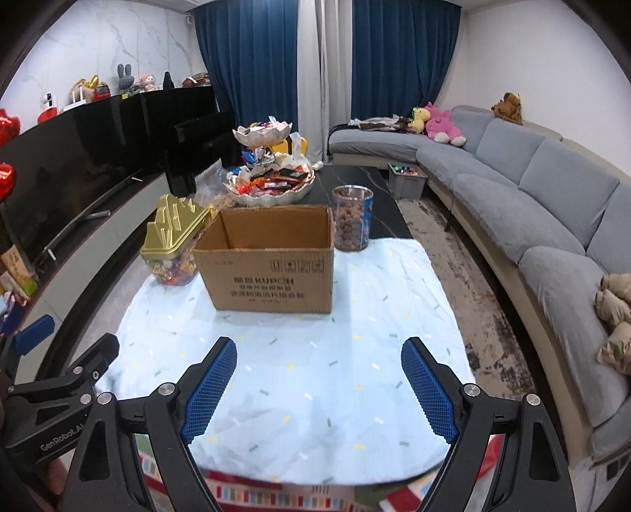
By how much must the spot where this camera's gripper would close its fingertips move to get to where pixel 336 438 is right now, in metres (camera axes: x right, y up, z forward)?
(0.024, -0.195, 0.150)

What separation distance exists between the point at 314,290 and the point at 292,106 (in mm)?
2573

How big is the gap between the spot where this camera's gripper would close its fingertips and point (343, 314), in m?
0.328

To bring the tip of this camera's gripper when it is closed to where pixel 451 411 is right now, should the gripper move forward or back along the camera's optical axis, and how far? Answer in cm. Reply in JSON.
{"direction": "back", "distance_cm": 6.4}

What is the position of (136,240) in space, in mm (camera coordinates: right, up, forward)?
(-1246, 213, 1310)

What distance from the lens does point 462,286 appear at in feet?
3.426

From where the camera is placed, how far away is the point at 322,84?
2039mm

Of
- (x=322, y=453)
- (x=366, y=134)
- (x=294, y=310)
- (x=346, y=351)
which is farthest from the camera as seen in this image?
(x=366, y=134)

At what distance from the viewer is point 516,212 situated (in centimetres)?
77.2

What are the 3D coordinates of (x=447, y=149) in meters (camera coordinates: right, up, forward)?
(1.081, 1.021, 1.655)

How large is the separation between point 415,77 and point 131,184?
9.732 ft

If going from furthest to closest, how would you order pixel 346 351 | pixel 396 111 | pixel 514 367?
1. pixel 396 111
2. pixel 514 367
3. pixel 346 351

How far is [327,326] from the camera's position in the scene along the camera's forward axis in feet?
1.415

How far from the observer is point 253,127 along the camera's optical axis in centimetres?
67.6

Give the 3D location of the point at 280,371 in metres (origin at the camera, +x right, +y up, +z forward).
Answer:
(-0.061, -0.161, 0.364)

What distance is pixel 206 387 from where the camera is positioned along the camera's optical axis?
0.081 m

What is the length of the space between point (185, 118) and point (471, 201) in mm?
2521

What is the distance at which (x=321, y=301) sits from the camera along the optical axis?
16.80 inches

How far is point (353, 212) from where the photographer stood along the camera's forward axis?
0.538 meters

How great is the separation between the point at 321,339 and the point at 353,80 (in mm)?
2764

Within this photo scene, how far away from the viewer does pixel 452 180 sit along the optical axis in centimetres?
120.8

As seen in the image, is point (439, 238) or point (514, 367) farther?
point (439, 238)

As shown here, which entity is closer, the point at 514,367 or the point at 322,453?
the point at 322,453

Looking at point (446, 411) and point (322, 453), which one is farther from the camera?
point (322, 453)

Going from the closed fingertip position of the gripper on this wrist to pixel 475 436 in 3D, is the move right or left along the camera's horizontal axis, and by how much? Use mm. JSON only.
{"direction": "right", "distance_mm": 48}

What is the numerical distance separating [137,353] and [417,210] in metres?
1.774

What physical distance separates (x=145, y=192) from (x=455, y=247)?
6.737 ft
